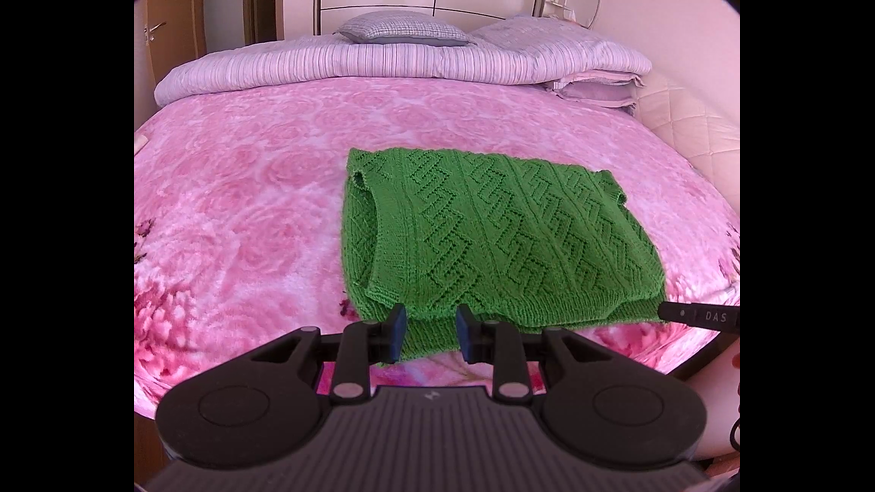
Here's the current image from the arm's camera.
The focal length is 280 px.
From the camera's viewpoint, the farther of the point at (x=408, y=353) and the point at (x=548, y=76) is the point at (x=548, y=76).
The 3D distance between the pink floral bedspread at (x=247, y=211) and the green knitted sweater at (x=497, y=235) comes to 298 mm.
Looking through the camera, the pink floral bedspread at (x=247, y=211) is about 301 mm away.
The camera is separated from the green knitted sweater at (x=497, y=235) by 280 mm.
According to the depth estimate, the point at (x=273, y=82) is 664 mm from the camera.
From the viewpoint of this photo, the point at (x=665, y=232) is 375 mm away.
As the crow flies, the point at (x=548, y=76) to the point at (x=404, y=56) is 457 mm.
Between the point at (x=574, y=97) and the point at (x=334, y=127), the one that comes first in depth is the point at (x=334, y=127).
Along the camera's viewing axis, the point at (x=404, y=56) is 690 mm out.
